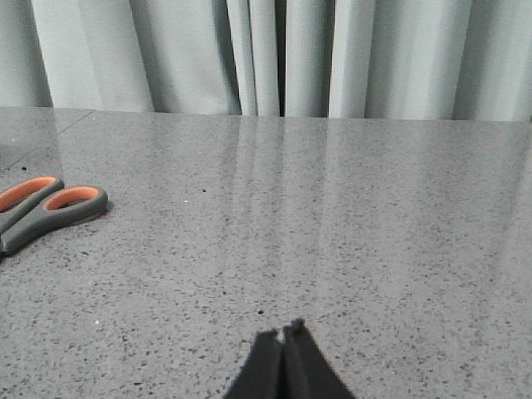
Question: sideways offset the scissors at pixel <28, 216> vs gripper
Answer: I'd say 17.1 centimetres to the left.

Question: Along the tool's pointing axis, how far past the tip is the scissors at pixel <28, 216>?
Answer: The scissors at pixel <28, 216>: 22.5 centimetres.

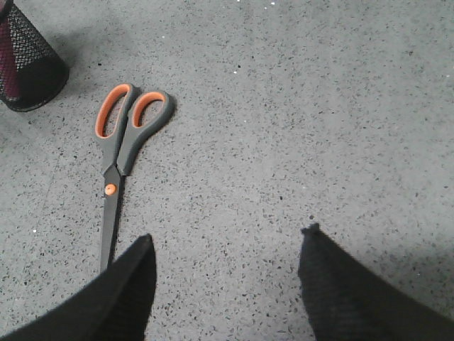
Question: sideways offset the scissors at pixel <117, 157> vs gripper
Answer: I'd say 10.2 centimetres to the left.

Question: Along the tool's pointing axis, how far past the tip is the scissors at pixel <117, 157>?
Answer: The scissors at pixel <117, 157>: 20.7 centimetres.

